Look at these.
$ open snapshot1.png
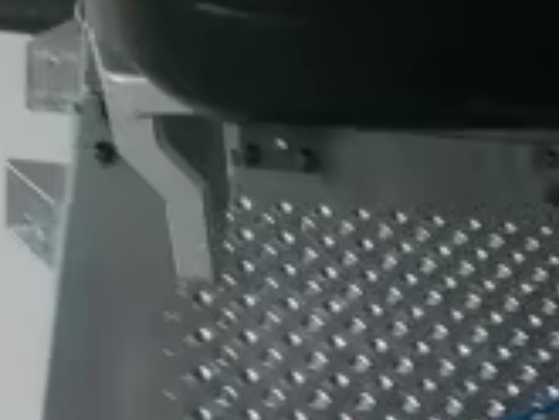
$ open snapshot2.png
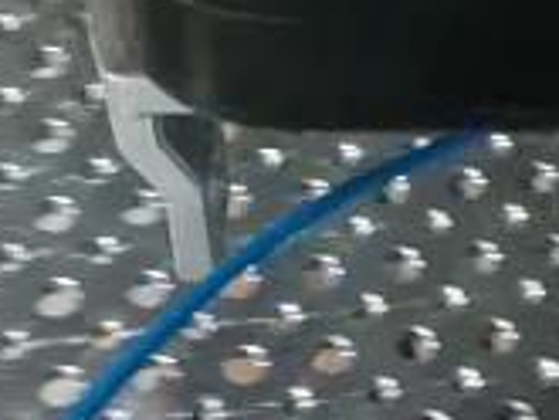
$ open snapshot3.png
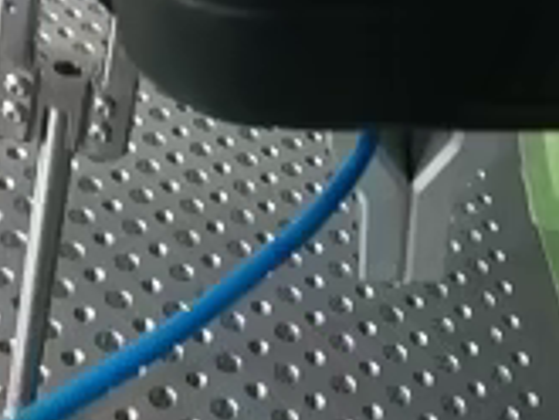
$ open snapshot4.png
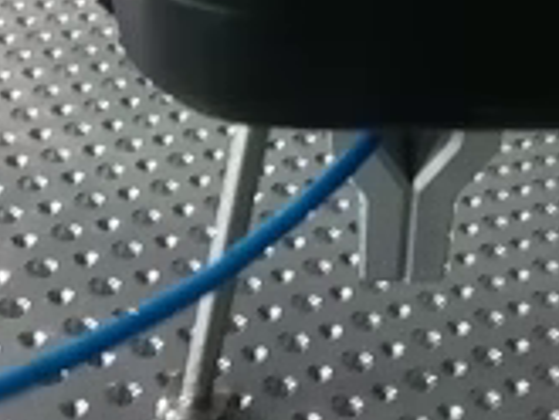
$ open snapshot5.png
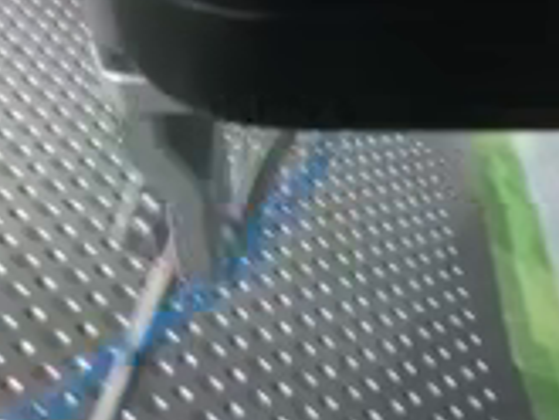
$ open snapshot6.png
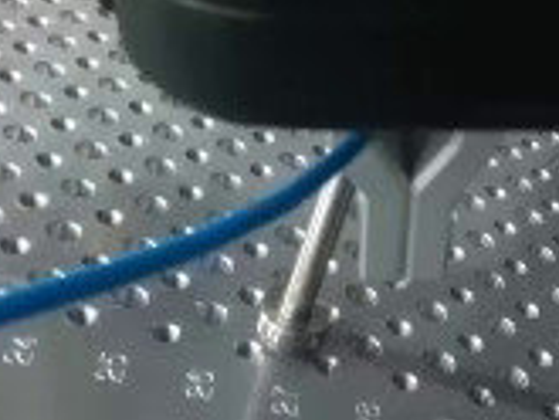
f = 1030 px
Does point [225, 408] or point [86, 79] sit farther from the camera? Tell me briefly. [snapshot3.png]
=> Point [225, 408], I'd say.
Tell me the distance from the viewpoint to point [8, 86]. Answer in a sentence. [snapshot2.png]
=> Its depth is about 24.9 centimetres.
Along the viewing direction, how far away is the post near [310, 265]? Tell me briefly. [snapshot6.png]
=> Roughly 24.1 centimetres from the viewpoint.
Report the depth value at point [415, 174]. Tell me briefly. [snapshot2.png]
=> About 25.6 centimetres from the camera.
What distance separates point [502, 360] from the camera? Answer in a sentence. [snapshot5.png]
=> I'd say 49.2 centimetres.
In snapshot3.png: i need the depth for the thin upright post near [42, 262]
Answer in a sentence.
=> The depth is 26.5 centimetres.
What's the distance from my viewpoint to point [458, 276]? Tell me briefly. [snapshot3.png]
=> Somewhere near 41.6 centimetres.
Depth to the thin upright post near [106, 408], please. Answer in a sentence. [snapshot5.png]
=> I'd say 29.4 centimetres.
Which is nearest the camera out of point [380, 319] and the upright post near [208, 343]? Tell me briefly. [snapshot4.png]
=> The upright post near [208, 343], by the look of it.
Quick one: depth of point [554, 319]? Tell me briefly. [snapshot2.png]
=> About 24.5 centimetres from the camera.
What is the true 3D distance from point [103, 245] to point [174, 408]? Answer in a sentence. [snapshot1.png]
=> They're about 8.9 centimetres apart.
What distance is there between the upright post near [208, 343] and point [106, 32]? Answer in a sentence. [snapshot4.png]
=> I'd say 23.0 centimetres.
